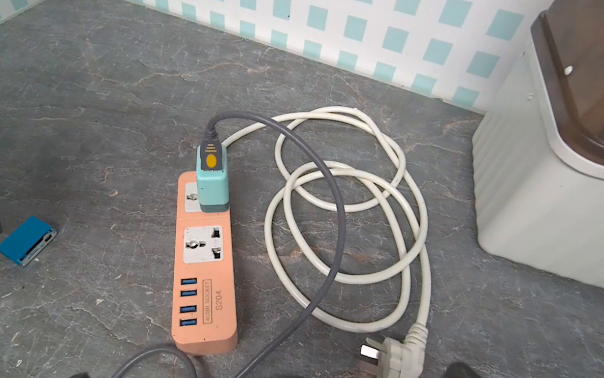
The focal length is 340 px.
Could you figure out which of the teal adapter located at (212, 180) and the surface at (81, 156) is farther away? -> The surface at (81, 156)
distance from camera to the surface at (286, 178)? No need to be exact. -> 38 cm
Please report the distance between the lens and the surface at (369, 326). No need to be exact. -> 29 cm
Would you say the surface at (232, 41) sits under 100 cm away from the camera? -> Yep
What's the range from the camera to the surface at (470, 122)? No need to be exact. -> 49 cm
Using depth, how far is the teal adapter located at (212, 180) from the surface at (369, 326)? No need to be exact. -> 17 cm
